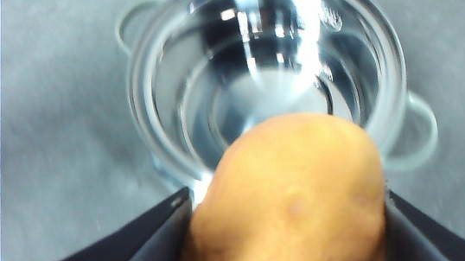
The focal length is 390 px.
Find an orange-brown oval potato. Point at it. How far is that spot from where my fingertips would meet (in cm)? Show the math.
Where the fingertips would meet: at (283, 197), depth: about 13.4 cm
Orange-brown oval potato: at (287, 223), depth: about 9.3 cm
Forward = object depth - fingertip depth = 9.3 - 13.4 = -4.1 cm
Right of the fingertips: about 0.1 cm
Down from the fingertips: about -0.2 cm
Straight-line distance = sqrt(forward^2 + right^2 + down^2) = sqrt((-4.1)^2 + 0.1^2 + (-0.2)^2) = 4.1 cm
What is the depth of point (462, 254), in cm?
8.9
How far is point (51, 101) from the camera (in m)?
0.469
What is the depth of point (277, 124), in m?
0.117
